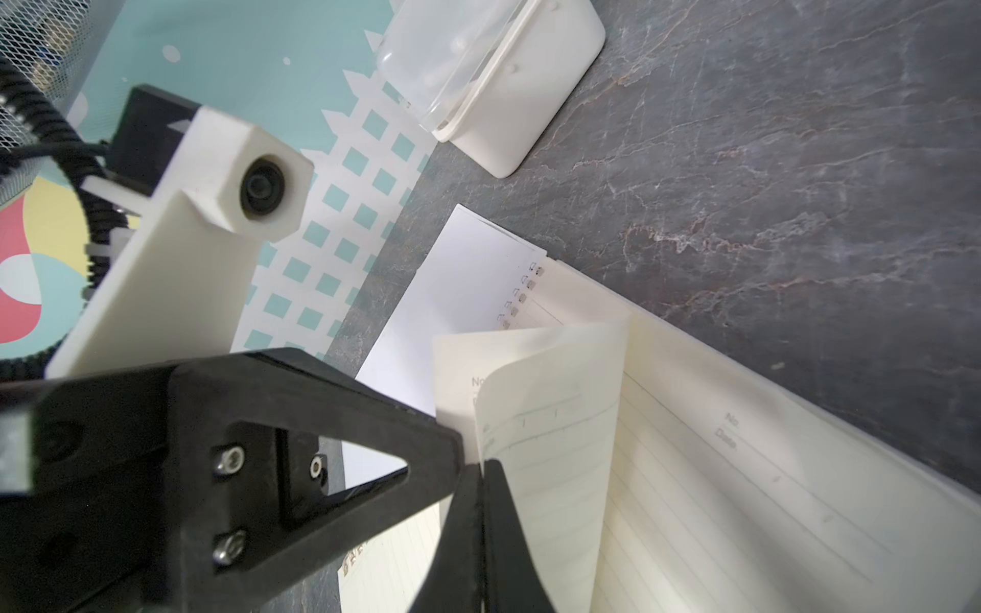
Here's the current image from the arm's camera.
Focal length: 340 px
The depth of the notebook @ x=700, y=494 is 123 millimetres.
To line the gripper up with the page @ x=768, y=512, it needs to move 90 millimetres right.
Only counting the approach direction, the page @ x=768, y=512 is forward of the fingertip plane by 7 millimetres.
With respect to the fingers, the notebook @ x=700, y=494 is located on the right.
